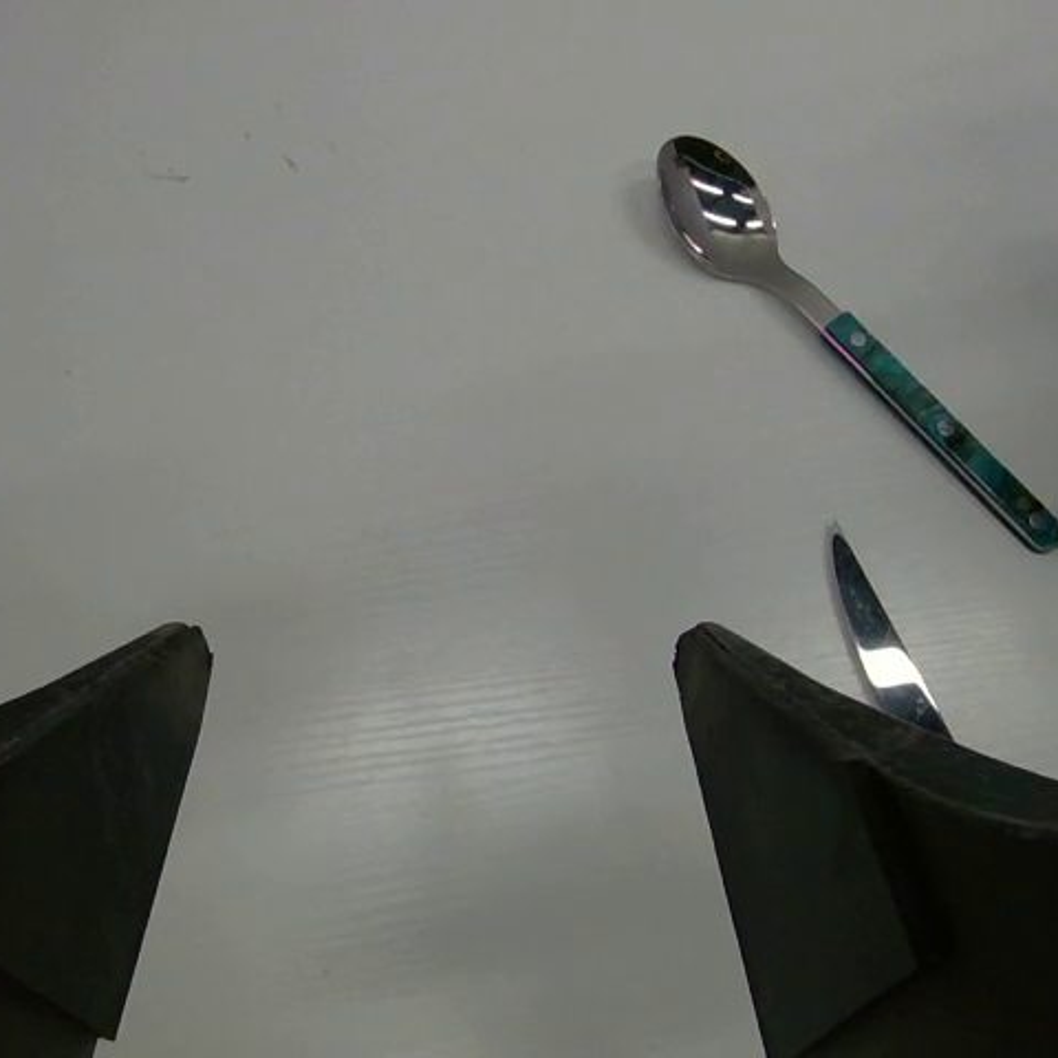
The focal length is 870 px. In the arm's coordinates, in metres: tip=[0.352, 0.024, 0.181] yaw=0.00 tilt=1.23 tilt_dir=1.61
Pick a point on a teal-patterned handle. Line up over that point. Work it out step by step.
Teal-patterned handle: at (935, 424)
Spot straight below the gripper: (505, 741)
Offset right in the picture ≈ 0.162 m
Offset up in the picture ≈ 0.111 m
Picture right, in the arm's axes = (cos(yaw), sin(yaw)) = (cos(0.00), sin(0.00)) = (1.000, 0.000)
Picture up, in the arm's axes = (-sin(yaw), cos(yaw)) = (0.000, 1.000)
Move = offset right × picture right + offset up × picture up = 0.162 × (1.000, 0.000) + 0.111 × (0.000, 1.000) = (0.162, 0.111) m
Target = tip + move = (0.352, 0.024) + (0.162, 0.111) = (0.514, 0.135) m
Length of the move = √(0.162² + 0.111²) = 0.196 m
Already lined up (within 0.02 m)? 0.196 ≥ 0.02, so no
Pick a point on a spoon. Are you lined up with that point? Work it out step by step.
Spoon: at (719, 210)
Spot straight below the gripper: (505, 741)
Offset right in the picture ≈ 0.089 m
Offset up in the picture ≈ 0.199 m
Picture right, in the arm's axes = (cos(yaw), sin(yaw)) = (cos(0.00), sin(0.00)) = (1.000, 0.000)
Picture up, in the arm's axes = (-sin(yaw), cos(yaw)) = (0.000, 1.000)
Move = offset right × picture right + offset up × picture up = 0.089 × (1.000, 0.000) + 0.199 × (0.000, 1.000) = (0.089, 0.199) m
Target = tip + move = (0.352, 0.024) + (0.089, 0.199) = (0.441, 0.223) m
Length of the move = √(0.089² + 0.199²) = 0.218 m
Lined up (within 0.02 m)? 0.218 ≥ 0.02, so no
